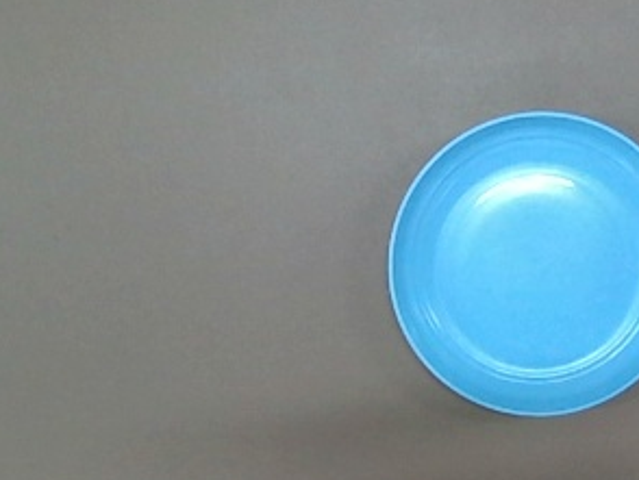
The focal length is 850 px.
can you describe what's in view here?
a round, shiny blue plate sits on a plain greyish-brown surface. it's on the right side and its edge is slightly cut off by the frame. the rest of the surface looks empty.

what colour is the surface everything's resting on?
it's a dull greyish brown.

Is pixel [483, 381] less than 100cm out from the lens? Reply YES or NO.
YES.

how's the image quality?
a bit soft and grainy

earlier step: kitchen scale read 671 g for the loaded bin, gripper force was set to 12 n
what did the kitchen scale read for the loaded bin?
671 g

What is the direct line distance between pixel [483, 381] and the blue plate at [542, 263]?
8.8cm.

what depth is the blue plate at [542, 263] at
55.1cm.

